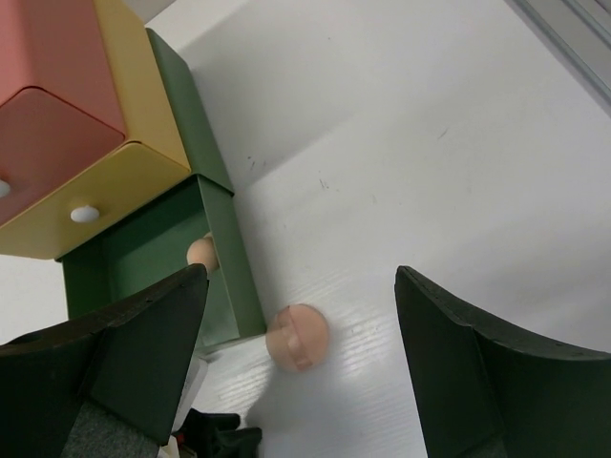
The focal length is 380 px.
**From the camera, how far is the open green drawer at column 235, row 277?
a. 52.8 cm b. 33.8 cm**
b

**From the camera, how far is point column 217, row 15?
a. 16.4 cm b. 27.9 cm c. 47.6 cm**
c

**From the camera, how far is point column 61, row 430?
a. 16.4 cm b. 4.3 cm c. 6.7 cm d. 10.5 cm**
c

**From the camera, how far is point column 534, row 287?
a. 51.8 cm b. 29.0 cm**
b

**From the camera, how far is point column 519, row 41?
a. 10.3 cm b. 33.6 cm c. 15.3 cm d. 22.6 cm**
b

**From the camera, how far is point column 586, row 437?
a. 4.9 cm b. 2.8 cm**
a

